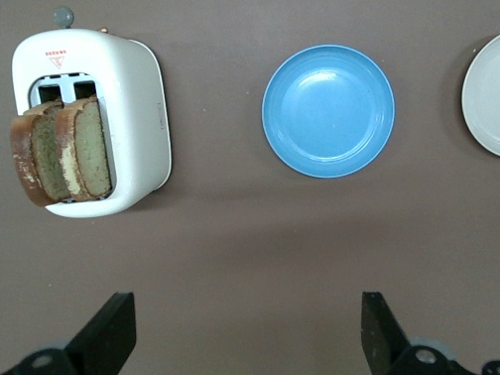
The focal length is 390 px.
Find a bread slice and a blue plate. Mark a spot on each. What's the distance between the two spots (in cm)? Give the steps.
Bread slice: pixel (34, 148), depth ≈ 38.5 cm
Blue plate: pixel (328, 98), depth ≈ 59.2 cm
Gap across the image ≈ 33.6 cm
Depth gap = 59.2 - 38.5 = 20.7 cm
Distance = √(gap across the image² + depth gap²) = √(33.6² + 20.7²) = 39.5 cm
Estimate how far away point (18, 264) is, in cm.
64.8
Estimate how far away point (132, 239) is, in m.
0.639
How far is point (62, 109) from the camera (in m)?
0.401
